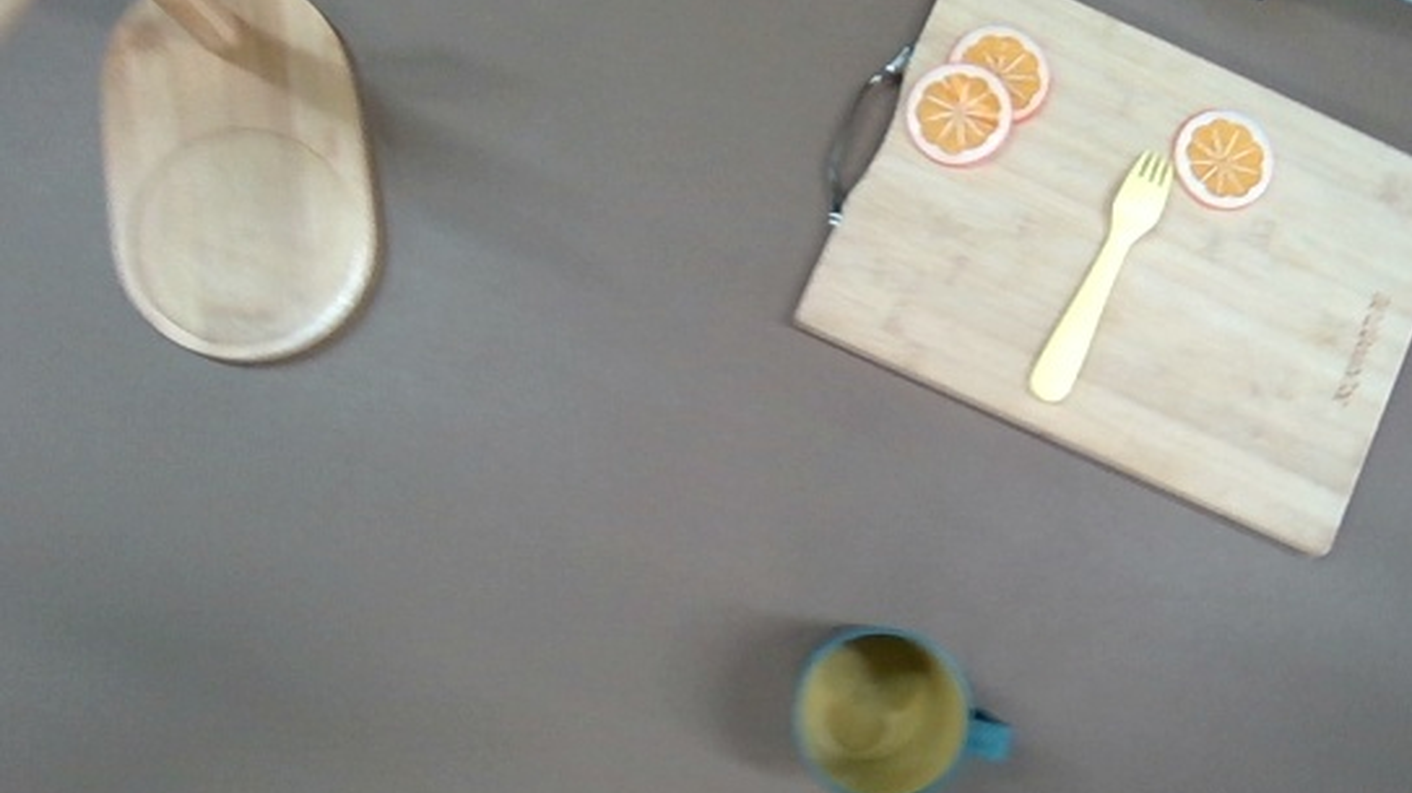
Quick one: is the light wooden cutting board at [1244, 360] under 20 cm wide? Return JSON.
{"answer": false}
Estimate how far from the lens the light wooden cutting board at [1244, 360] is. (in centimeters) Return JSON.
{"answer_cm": 56.9}
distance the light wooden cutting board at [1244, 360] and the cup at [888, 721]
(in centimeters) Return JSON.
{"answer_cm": 28.6}
